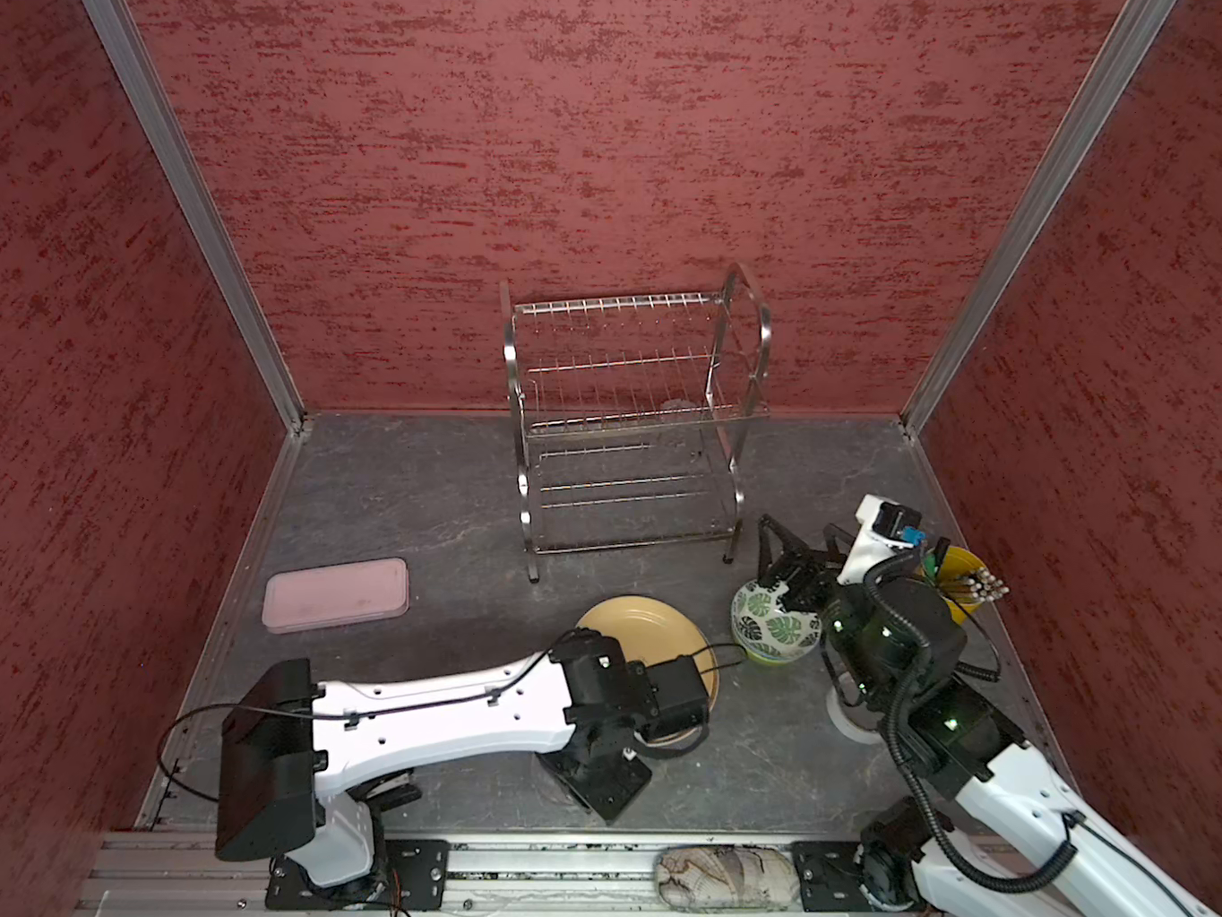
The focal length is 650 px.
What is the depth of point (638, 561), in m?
1.029
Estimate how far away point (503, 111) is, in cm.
83.5
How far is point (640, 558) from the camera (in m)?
1.036
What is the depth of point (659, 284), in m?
1.041
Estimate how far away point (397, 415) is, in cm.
123.9
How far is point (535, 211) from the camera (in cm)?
94.1
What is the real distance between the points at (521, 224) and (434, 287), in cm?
18.4
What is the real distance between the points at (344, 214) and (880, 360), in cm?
93.2
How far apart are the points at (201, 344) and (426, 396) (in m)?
0.387
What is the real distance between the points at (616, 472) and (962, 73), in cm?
72.3
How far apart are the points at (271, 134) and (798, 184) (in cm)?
72.3
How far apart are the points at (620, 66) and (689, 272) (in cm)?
31.0
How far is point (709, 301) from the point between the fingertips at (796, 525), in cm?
36.8
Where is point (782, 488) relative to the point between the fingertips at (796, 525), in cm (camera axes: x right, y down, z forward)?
11.2, -3.5, 40.4
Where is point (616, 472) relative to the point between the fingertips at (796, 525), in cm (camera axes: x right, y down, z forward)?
-17.9, -6.3, 40.2
